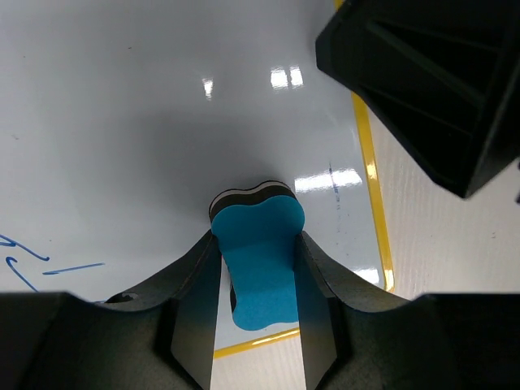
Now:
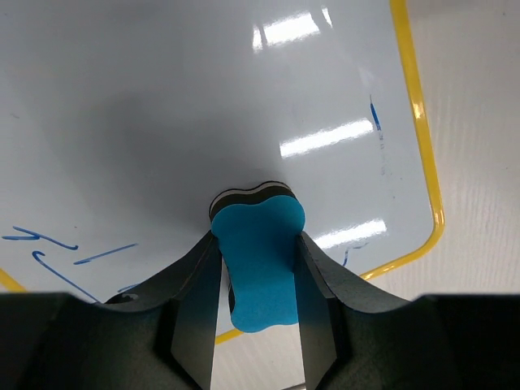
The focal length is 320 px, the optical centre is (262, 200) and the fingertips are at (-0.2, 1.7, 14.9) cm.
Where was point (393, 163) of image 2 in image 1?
[348, 224]
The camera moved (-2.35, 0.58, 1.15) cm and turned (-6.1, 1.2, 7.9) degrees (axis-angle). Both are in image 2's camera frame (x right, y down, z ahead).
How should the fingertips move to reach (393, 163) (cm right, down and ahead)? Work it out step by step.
Match in image 1: (348, 224)
Lens distortion: small
Corrected for the turn = (348, 224) rotated by (6.1, -1.2, -7.9) degrees = (341, 178)
Shift in x = 341 − 393 = -52 px
Pixels from centre = 341 − 262 = 79 px
Depth = (focal length × move right − pixels from centre × move ahead) ÷ shift = (320 × (-2.35) − 79 × 1.15) ÷ (-52) = (-752 − 90.85) ÷ (-52) = -842.85 ÷ (-52) = 16.2 cm
Right of the camera = (x − centre x) × depth ÷ focal length = (393 − 262) × 16.2 ÷ 320 = 6.6 cm
Down from the camera = (y − centre y) × depth ÷ focal length = (163 − 200) × 16.2 ÷ 320 = -1.9 cm
From the fingertips = (right, down, depth) − fingertips = (6.6, -1.9, 16.2) − (-0.2, 1.7, 14.9) = (6.8, -3.6, 1.3) cm
Would closing now pinch that exact spot? no
